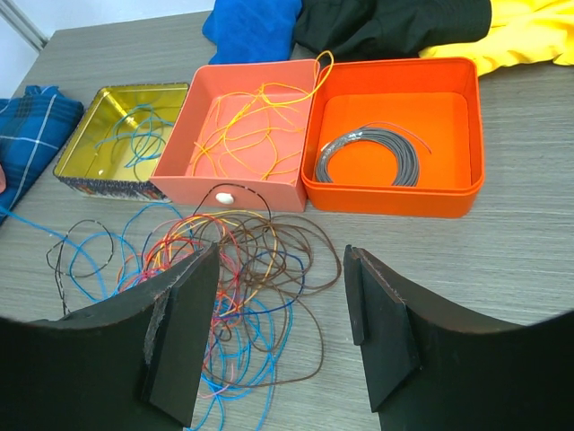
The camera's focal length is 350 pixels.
**Question:** If air were blown at the orange box at column 427, row 98 from the outside inward toward the photo's middle, which way would the orange box at column 427, row 98 be pushed, right or left?
**Answer:** Left.

**Question:** Judged from the camera's view, is the sentence 'the grey coil is not on the gripper's right' false or true?
**Answer:** False.

